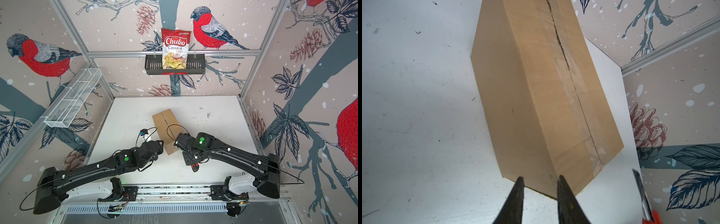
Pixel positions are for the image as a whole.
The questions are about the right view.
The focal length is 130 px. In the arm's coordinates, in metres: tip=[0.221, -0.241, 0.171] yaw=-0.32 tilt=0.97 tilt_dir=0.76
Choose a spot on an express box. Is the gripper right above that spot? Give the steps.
Express box: at (536, 97)
Where the gripper would land: (486, 168)
Offset right in the picture ≈ -0.001 m
Offset up in the picture ≈ 0.065 m
Picture right, in the arm's axes = (cos(yaw), sin(yaw)) = (cos(-0.32), sin(-0.32)) = (0.949, -0.315)
Picture up, in the arm's axes = (-sin(yaw), cos(yaw)) = (0.315, 0.949)
Move = offset right * picture right + offset up * picture up = -0.001 * (0.949, -0.315) + 0.065 * (0.315, 0.949) = (0.020, 0.062) m
New position = tip + move = (0.221, -0.241) + (0.020, 0.062) = (0.241, -0.179) m
Length of the move = sqrt(0.020^2 + 0.062^2) = 0.065 m
Lined up (within 0.02 m)? 0.065 >= 0.02, so no
